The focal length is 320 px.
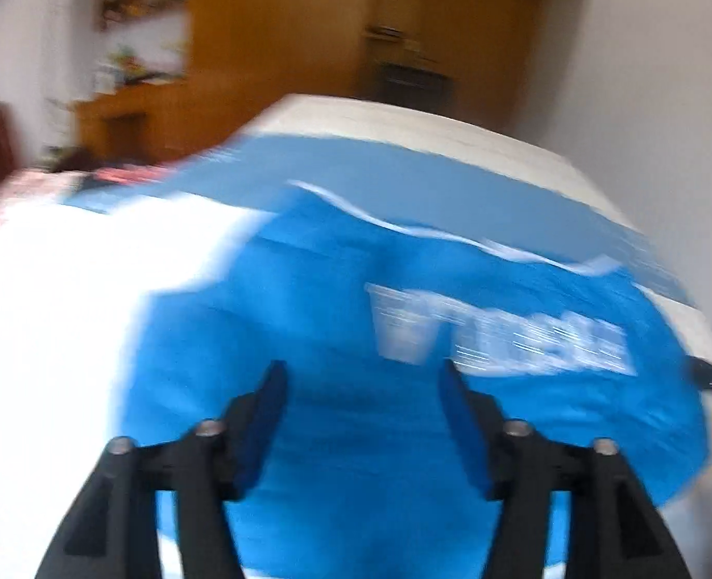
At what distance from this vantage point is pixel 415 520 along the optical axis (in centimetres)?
13.2

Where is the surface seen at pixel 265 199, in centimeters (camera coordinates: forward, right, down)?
(35.3, -10.6, -10.5)

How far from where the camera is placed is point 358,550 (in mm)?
118

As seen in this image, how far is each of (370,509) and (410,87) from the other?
181.5 cm

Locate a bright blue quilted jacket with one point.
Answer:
[362,322]

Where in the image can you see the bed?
(51, 312)

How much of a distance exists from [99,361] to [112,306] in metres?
0.055

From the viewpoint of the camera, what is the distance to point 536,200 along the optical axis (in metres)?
0.511

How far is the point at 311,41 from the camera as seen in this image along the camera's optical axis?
1.367m

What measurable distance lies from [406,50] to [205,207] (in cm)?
201.3

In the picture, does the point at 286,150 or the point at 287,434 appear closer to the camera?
the point at 287,434

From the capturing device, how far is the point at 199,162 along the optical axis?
1.351ft

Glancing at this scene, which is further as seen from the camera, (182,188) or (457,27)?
(457,27)

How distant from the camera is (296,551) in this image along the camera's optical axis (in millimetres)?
115

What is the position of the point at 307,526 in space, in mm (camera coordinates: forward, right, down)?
(125, -25, 119)

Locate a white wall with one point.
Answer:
(673, 105)

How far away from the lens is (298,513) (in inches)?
5.10

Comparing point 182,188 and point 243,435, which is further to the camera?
point 182,188

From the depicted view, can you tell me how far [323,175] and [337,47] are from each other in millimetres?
1552

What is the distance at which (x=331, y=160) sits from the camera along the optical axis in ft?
1.529
